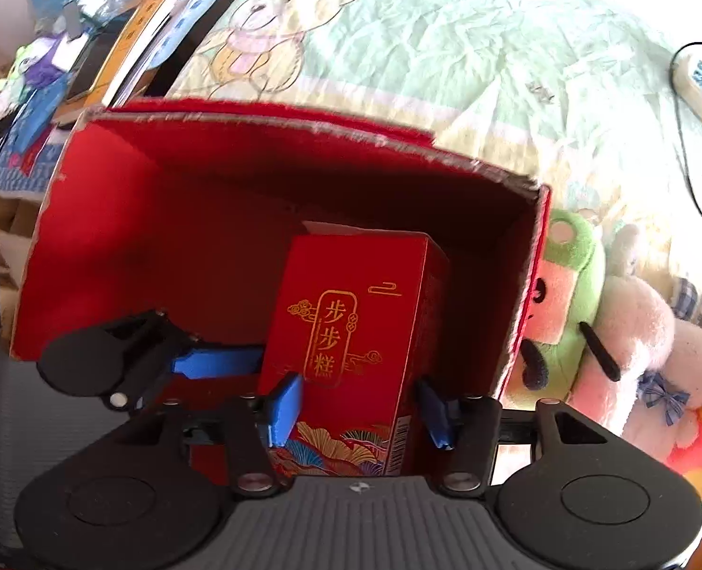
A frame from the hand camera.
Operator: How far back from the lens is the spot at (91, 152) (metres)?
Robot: About 0.191 m.
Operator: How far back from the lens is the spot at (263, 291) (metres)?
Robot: About 0.260 m.
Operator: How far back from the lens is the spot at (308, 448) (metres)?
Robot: About 0.136 m.
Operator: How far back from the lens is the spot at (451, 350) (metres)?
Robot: About 0.198 m.
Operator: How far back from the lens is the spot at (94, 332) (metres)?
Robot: About 0.129 m.
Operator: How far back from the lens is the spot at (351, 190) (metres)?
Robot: About 0.196 m.
